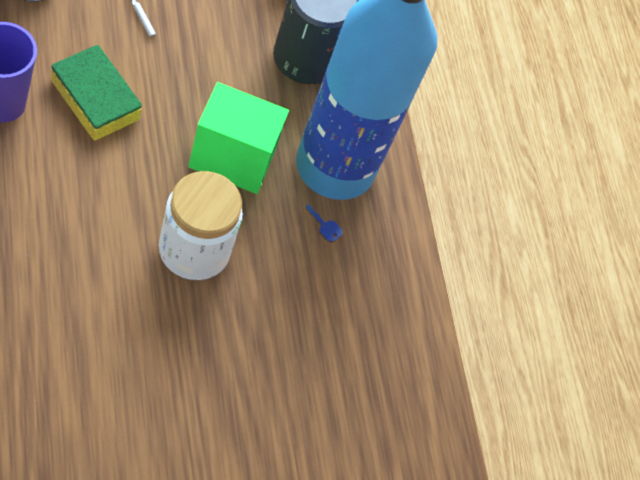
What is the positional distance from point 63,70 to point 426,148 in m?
1.10

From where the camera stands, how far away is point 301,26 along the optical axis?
1.33 m

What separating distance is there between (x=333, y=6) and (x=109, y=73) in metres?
0.24

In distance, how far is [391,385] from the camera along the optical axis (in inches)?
49.89

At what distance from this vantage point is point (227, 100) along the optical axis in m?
1.28

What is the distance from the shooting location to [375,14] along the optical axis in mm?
1136

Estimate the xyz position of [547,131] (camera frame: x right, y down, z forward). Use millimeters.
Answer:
(424, -202, 2398)

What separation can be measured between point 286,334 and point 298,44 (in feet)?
1.02

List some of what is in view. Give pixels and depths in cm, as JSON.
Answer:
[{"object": "can", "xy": [309, 37], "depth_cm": 134.0}, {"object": "key", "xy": [326, 227], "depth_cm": 133.2}]

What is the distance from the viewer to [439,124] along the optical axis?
7.722ft

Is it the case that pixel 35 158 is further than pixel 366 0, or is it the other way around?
pixel 35 158

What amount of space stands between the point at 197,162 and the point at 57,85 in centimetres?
16.9

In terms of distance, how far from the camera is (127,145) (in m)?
1.33

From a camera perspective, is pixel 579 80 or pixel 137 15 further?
pixel 579 80

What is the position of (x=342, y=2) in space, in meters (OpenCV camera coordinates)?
(0.023, -0.247, 1.337)

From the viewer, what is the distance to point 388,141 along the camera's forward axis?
4.186 ft

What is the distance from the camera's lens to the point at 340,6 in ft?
4.38

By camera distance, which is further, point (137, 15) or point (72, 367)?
point (137, 15)
